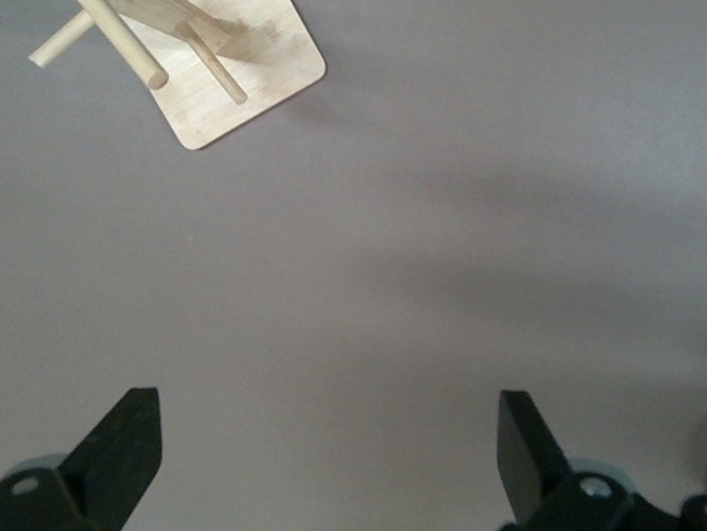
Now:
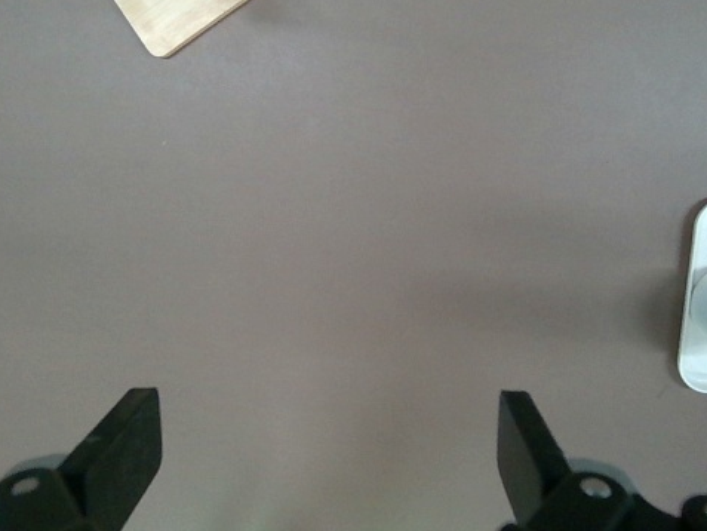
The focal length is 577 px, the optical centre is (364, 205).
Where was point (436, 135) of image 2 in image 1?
[483, 252]
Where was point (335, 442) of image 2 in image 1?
out of view
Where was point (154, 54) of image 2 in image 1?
[187, 146]
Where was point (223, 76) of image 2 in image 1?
[259, 173]
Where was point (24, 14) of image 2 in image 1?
[45, 90]
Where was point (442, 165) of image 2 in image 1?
[487, 283]
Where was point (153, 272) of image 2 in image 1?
[168, 373]
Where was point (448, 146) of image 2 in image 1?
[495, 264]
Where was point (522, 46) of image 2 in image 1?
[581, 166]
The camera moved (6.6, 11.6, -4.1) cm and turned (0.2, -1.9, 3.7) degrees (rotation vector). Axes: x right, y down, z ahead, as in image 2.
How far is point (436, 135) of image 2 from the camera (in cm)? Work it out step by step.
In image 1: (483, 252)
Lens distortion: small
Without the rotation = (483, 252) rotated by (-0.2, 1.9, -3.7) degrees = (506, 246)
Disparity in y = 246 − 135 = 111 px
Pixels from centre = 246 − 205 = 41 px
Depth = (focal length × move down − pixels from centre × move ahead) / disparity = (577 × 11.6 − 41 × (-4.1)) / 111 = (6693.2 − (-168.1)) / 111 = 6861.3 / 111 = 61.8 cm
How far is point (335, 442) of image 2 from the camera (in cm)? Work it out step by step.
In image 1: out of view, so can't triangulate
Depth ≈ 66.9 cm
